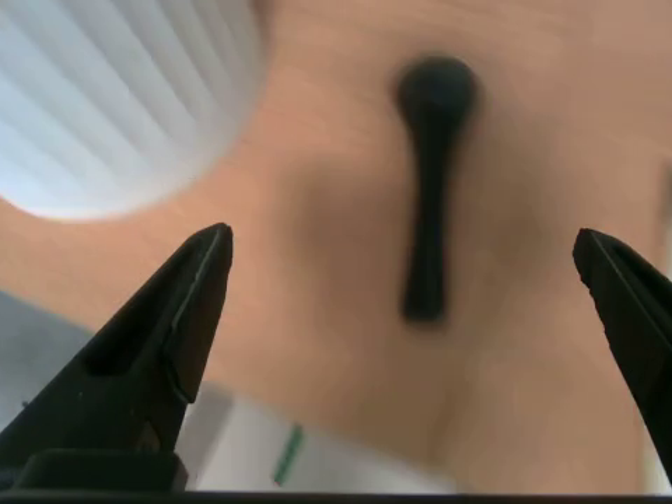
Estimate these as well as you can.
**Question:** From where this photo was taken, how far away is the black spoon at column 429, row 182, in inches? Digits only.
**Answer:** 9

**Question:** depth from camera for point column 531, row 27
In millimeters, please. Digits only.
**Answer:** 274

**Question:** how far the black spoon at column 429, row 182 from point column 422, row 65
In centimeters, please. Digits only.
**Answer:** 8

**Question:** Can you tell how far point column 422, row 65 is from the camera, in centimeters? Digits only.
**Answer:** 25

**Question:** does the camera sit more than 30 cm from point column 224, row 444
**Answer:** No

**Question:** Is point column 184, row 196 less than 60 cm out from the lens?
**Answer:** Yes

